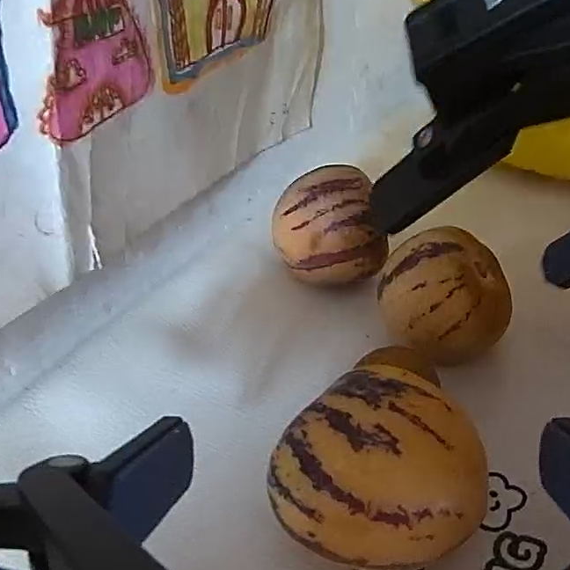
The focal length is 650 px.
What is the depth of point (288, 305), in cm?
25.0
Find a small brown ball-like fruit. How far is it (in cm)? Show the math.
Location: (327, 240)
Endpoints: (309, 171), (343, 284)
Size in the image = √((343 − 309)² + (284 − 171)²) = 118 px
Physical size ≈ 4.6 cm
Distance from the camera = focal length × physical size ÷ size in the image = 650 × 4.6 ÷ 118 = 25.3 cm
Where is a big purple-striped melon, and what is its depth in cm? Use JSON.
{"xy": [376, 474], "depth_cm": 13.5}
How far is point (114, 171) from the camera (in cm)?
20.0
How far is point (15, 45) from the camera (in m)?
0.149
